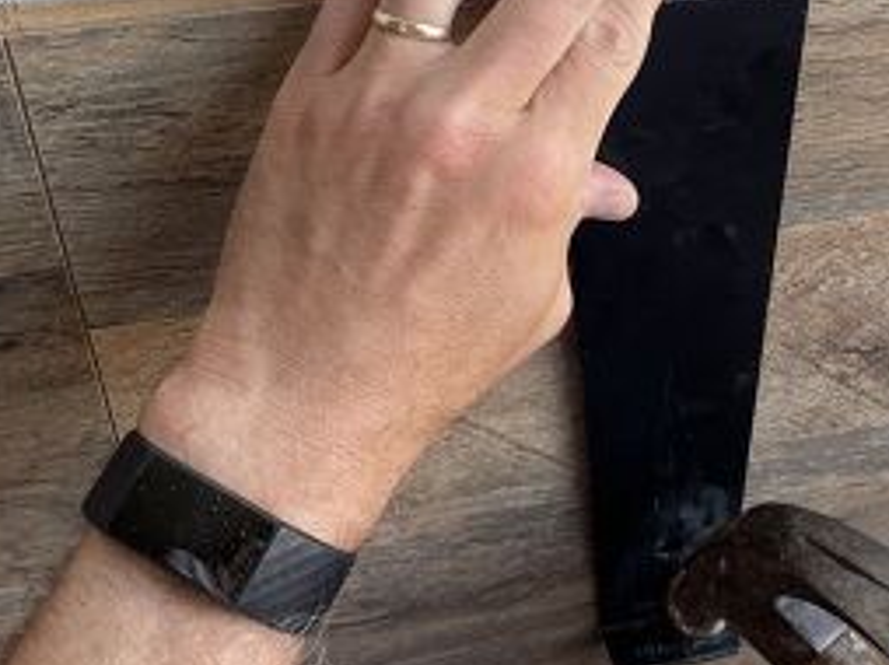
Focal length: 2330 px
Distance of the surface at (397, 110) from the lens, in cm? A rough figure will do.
65

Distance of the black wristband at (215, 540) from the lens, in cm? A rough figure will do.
67

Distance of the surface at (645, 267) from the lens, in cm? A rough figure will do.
78

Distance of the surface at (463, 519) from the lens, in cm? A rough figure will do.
85

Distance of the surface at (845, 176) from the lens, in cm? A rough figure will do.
79

